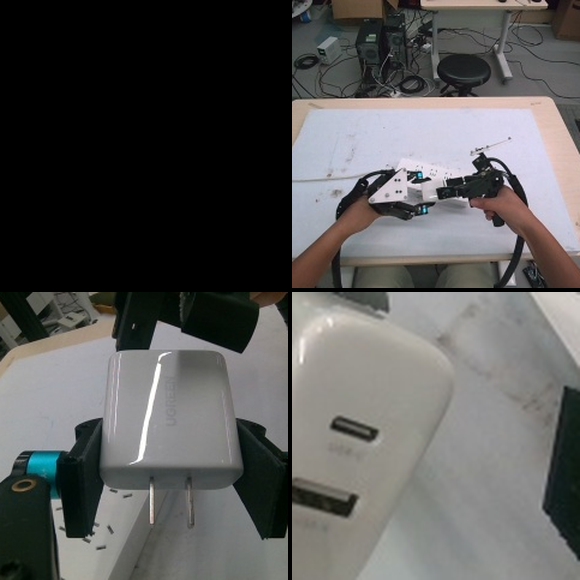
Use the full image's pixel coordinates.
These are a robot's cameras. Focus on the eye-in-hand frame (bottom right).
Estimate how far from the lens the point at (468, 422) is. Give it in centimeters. 25.9 cm, roughly.
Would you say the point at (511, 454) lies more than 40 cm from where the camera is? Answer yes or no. No.
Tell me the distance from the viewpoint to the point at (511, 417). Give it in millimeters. 249 mm from the camera.
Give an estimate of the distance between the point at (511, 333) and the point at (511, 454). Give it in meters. I'd say 0.059 m.
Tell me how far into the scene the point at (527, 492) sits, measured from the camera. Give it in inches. Roughly 9.1 in.
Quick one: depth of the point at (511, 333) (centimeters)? That's 27.0 cm.
